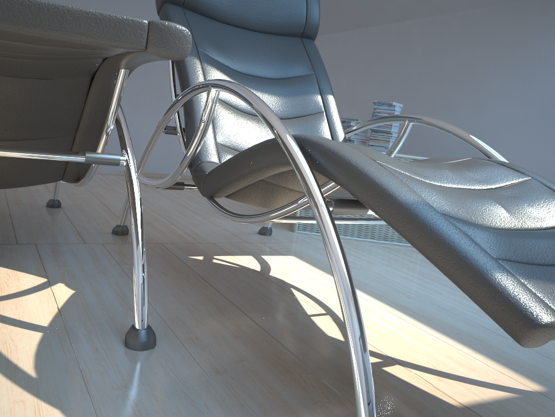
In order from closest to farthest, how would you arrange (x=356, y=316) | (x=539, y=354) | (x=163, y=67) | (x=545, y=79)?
1. (x=356, y=316)
2. (x=539, y=354)
3. (x=545, y=79)
4. (x=163, y=67)

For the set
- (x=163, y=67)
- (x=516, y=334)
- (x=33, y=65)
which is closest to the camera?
(x=516, y=334)

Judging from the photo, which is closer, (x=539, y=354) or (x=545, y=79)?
(x=539, y=354)

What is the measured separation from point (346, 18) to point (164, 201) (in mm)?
2267

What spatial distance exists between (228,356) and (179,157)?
3.54 metres

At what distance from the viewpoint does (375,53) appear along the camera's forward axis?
4.08 m

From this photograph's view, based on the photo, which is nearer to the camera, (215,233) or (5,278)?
(5,278)

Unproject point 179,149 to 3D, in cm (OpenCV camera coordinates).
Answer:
(-90, -54, 453)

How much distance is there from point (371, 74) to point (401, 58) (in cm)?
35

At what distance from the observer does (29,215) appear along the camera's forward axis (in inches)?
94.0

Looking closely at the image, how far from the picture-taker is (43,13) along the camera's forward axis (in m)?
0.66

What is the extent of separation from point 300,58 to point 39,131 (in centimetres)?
114

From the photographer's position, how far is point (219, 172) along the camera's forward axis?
4.63ft

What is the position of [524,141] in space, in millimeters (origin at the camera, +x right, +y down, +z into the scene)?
(1468, -400, 2936)

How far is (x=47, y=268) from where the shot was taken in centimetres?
166

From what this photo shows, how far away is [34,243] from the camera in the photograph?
6.32 feet

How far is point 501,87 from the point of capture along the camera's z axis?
3074 mm

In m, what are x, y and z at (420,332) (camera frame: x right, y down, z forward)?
(0.44, 0.38, 1.52)

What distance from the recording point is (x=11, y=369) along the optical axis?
1012mm

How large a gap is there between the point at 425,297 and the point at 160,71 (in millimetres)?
3278

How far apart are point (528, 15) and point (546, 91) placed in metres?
0.49

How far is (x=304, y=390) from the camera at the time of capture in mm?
1081

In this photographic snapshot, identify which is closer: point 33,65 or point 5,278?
point 33,65
